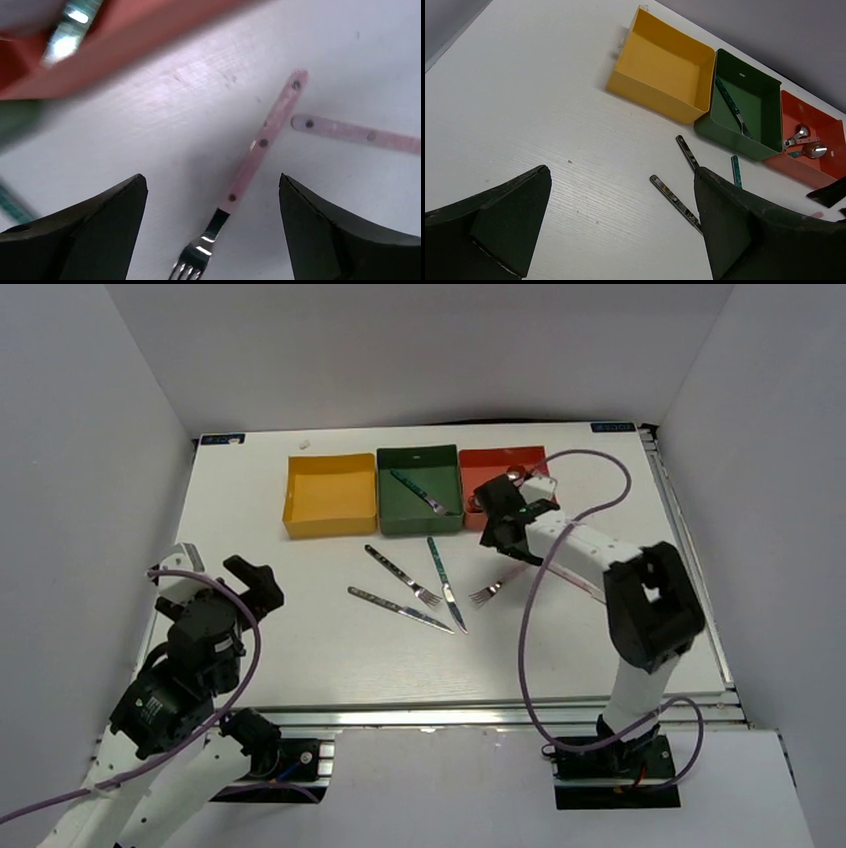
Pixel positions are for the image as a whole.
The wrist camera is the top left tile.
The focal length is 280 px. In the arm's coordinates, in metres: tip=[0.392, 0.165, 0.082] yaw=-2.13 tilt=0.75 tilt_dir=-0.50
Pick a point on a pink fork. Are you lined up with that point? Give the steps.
Pink fork: at (252, 161)
Spot straight below the gripper: (220, 161)
Offset right in the image ≈ 0.025 m
Offset up in the image ≈ 0.000 m
Image right, in the arm's axes = (cos(yaw), sin(yaw)) = (cos(-2.13), sin(-2.13)) = (-0.531, -0.848)
Image up, in the arm's axes = (-sin(yaw), cos(yaw)) = (0.848, -0.531)
Move = offset right * image right + offset up * image up = 0.025 * (-0.531, -0.848) + 0.000 * (0.848, -0.531) = (-0.013, -0.021) m
New position = tip + move = (0.392, 0.165) + (-0.013, -0.021) = (0.379, 0.144) m
Distance to move = sqrt((-0.013)^2 + (-0.021)^2) = 0.025 m
Lined up (within 0.02 m)? 0.025 >= 0.02, so no
